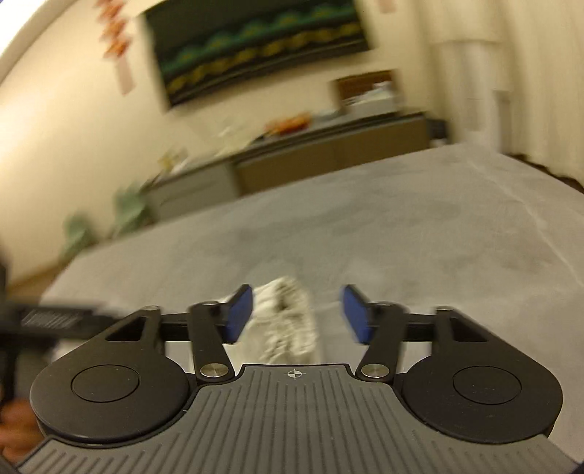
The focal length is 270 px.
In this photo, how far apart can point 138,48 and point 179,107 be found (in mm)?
589

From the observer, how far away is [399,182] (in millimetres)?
368

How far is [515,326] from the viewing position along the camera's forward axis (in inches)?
5.29

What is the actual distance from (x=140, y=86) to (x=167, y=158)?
582mm

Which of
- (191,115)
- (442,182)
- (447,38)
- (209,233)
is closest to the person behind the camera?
(442,182)

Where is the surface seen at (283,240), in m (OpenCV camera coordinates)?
(-0.018, 0.003, 0.326)

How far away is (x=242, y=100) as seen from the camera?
1.52 metres

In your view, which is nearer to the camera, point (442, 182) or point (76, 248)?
point (442, 182)

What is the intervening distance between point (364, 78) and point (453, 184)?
1.42m

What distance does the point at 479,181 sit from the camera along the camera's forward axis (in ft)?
1.01

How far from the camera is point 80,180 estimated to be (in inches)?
66.93

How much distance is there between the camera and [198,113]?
61.01 inches

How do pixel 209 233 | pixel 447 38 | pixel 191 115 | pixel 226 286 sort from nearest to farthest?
pixel 226 286 < pixel 209 233 < pixel 447 38 < pixel 191 115

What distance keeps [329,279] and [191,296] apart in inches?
6.11

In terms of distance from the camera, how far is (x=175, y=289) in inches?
11.93

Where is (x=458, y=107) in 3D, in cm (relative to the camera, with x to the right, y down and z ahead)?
(103.3, -84.9, 137.8)

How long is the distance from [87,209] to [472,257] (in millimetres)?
2583

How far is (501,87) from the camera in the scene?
1.06 meters

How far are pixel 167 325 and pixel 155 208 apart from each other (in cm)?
170.1

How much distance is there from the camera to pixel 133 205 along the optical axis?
1.69 metres

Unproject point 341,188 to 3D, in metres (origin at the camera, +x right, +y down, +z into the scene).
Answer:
(0.067, -0.077, 0.406)

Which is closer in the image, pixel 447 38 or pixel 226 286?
pixel 226 286
